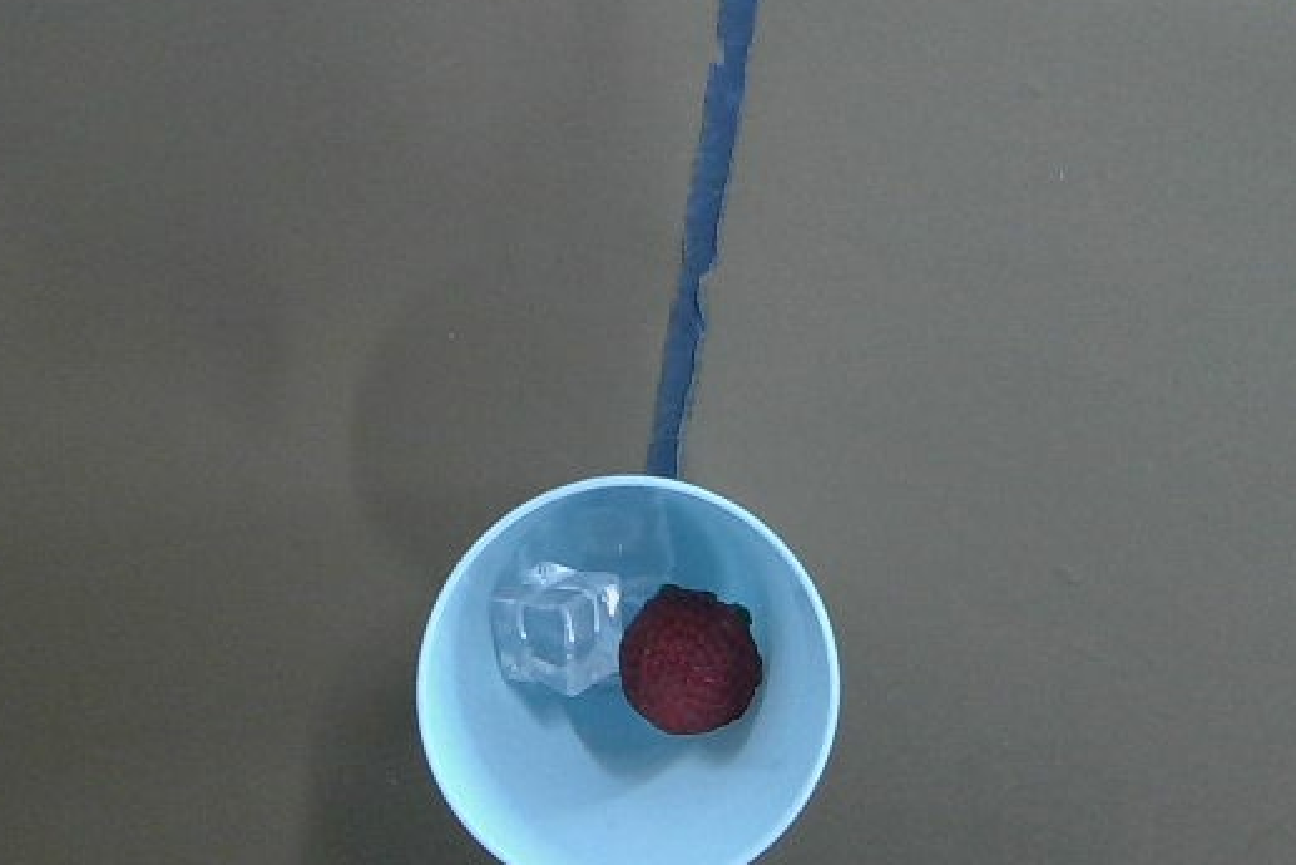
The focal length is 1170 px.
Q: depth of the cup
Measure in mm.
A: 241 mm
Q: How far should the jaws open to grab the strawberry? Measure in mm.
A: 31 mm
